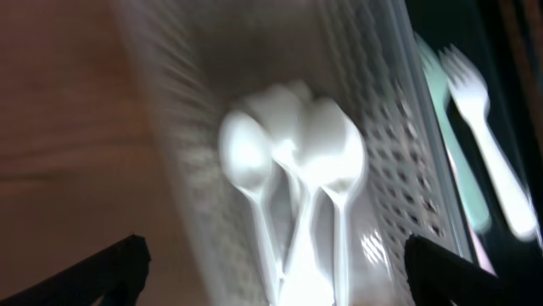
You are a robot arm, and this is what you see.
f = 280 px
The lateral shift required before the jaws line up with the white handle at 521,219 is 20.1 centimeters right.
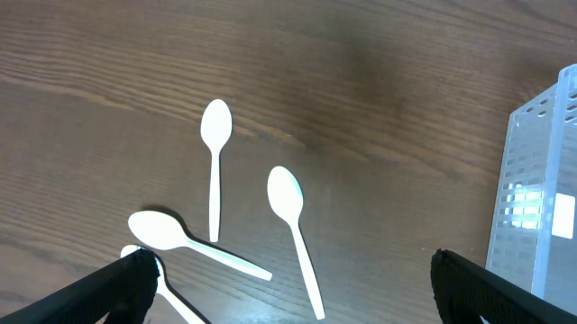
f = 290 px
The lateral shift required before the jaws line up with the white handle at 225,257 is 7.1 centimeters left.
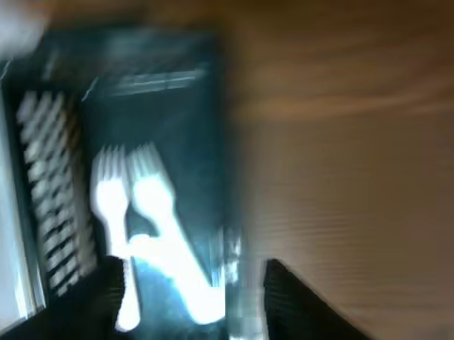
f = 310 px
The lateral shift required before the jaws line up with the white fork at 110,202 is 6.7 centimeters left.
